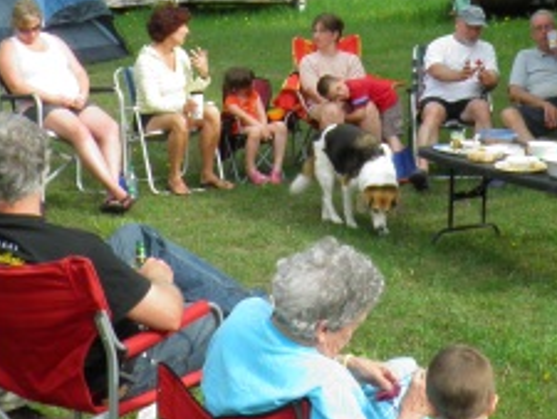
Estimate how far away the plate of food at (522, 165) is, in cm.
573.8
